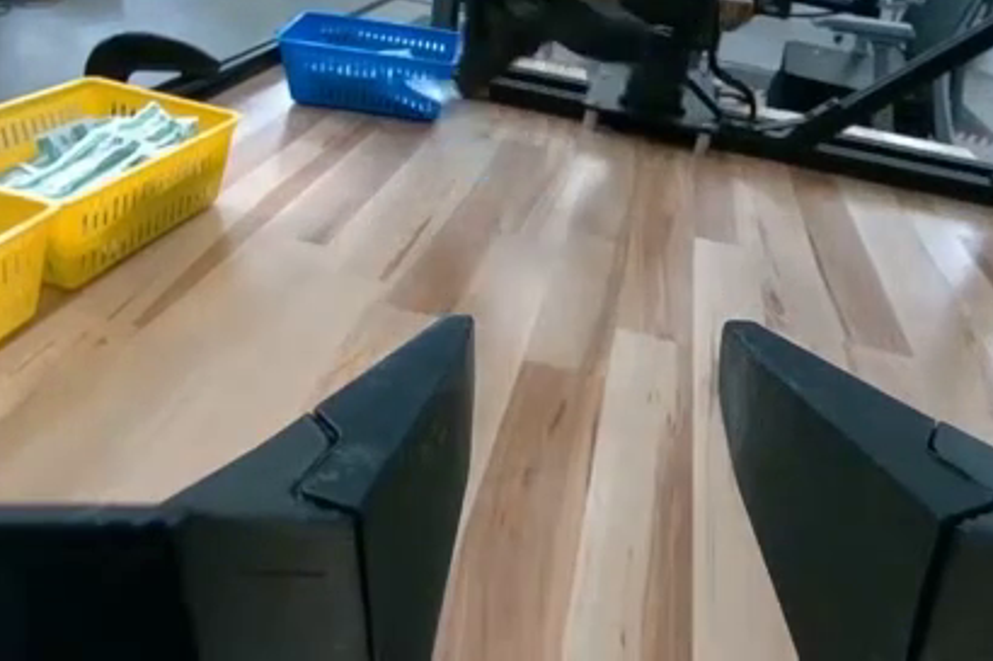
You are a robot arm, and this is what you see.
- How far away does the yellow bin at pixel (122, 214) sit from the point where this was shot?
- The distance between the camera and the yellow bin at pixel (122, 214) comes out to 16.1 inches.
